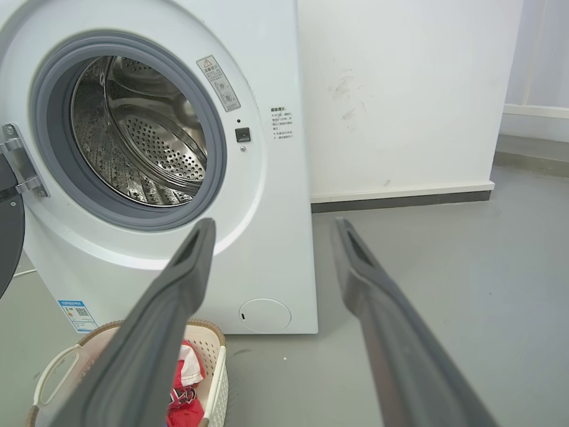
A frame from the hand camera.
Quick one: depth of the white wall at x=412, y=89? Use a full sentence. Along the camera's viewing axis, the white wall at x=412, y=89 is 96.8 cm out.
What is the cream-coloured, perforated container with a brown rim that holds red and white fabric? A laundry basket
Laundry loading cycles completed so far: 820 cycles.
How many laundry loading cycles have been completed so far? A total of 820 cycles have been completed so far.
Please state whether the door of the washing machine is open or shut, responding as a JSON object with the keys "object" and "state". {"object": "washing machine door", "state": "open"}
I'd like to know which is nearer the camera: the spot at x=553, y=251 or the spot at x=542, y=200. Use a full sentence. The spot at x=553, y=251 and the spot at x=542, y=200 differ in depth, and the closer of them is the spot at x=553, y=251.
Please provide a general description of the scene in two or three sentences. A white front-loading washing machine stands on a grey floor with its door open, revealing a metal drum. A light-coloured basket holding red and white fabric sits in front of it, and a white wall is visible to the right. Two dark gripper fingers extend into the view from the bottom.
